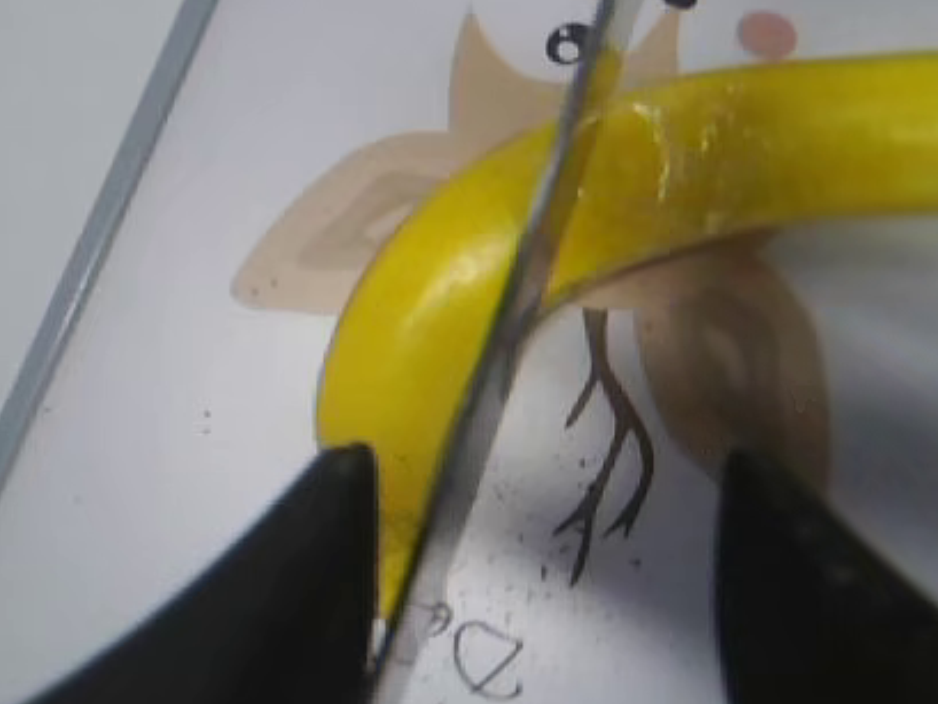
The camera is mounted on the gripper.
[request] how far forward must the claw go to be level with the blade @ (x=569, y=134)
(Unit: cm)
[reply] 11.7
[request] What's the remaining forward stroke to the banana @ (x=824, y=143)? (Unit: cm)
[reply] 10.2
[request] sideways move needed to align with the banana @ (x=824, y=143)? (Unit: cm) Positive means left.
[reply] -5.2
